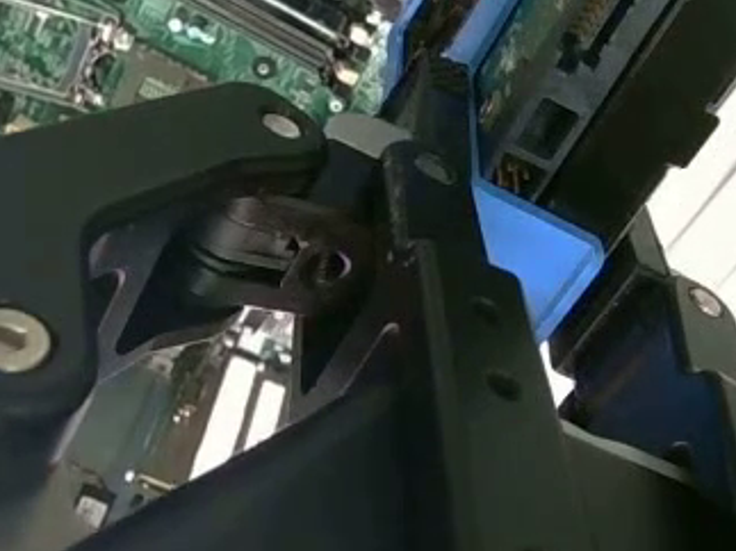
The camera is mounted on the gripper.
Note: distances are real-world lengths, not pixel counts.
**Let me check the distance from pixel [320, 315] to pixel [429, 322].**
2.8 centimetres.

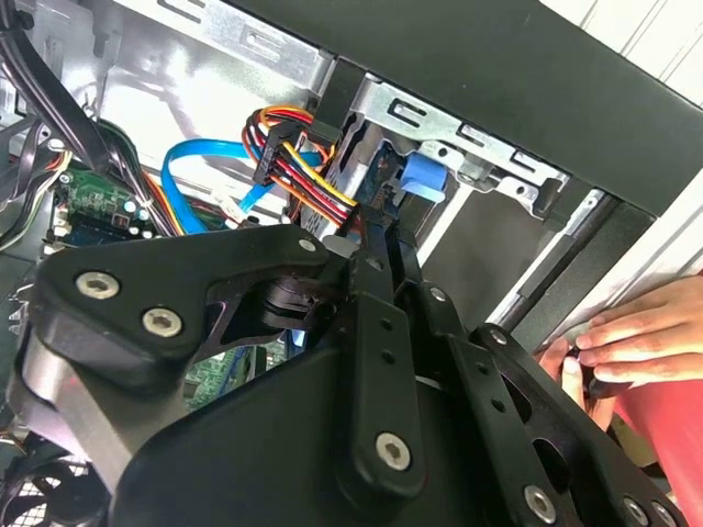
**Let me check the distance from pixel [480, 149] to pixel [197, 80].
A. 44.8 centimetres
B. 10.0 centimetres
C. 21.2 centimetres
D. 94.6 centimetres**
C. 21.2 centimetres

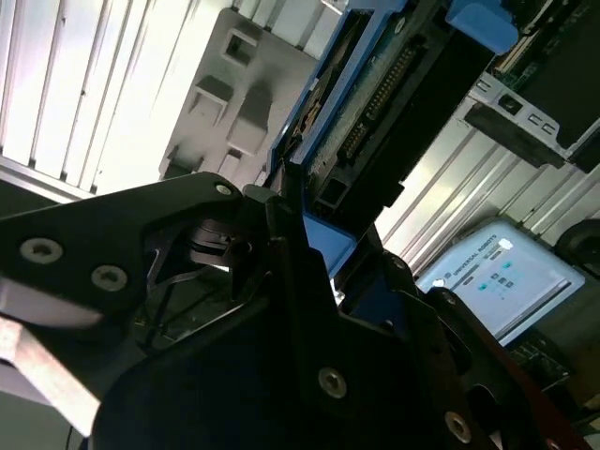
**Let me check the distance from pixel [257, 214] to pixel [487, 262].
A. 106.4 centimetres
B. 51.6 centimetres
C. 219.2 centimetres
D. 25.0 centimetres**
B. 51.6 centimetres

